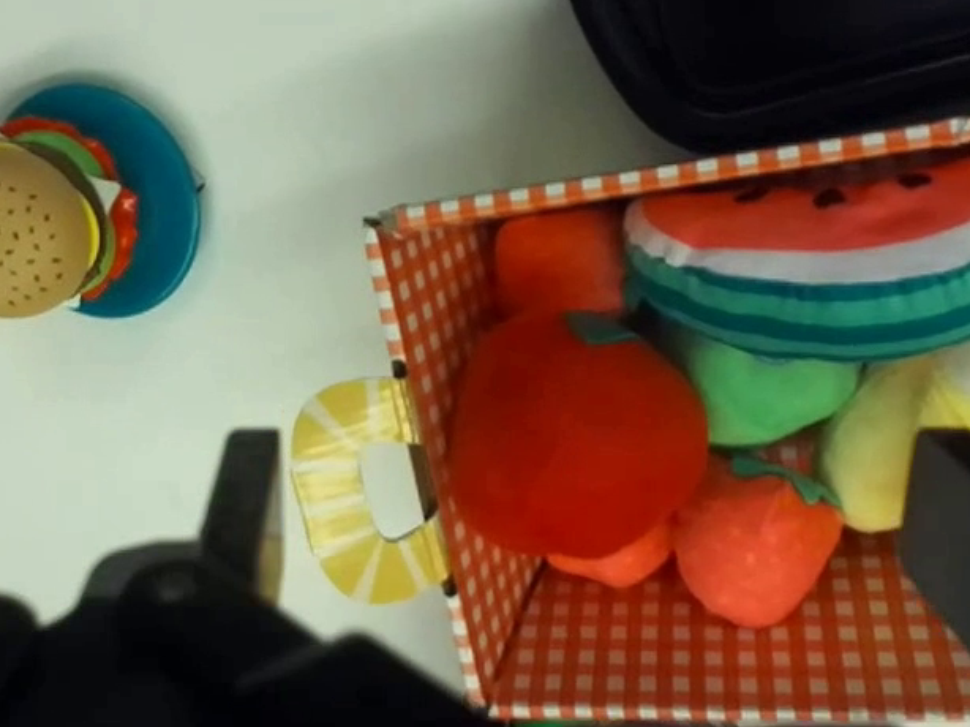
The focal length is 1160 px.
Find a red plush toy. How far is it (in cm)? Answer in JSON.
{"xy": [583, 444], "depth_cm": 33.8}
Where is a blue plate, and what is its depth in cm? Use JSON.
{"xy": [165, 215], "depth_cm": 47.2}
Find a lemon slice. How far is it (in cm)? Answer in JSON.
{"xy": [356, 508], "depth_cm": 37.2}
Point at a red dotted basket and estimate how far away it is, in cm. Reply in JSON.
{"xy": [773, 685], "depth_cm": 37.5}
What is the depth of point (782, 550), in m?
0.370
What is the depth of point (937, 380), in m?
0.348
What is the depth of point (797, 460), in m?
0.399
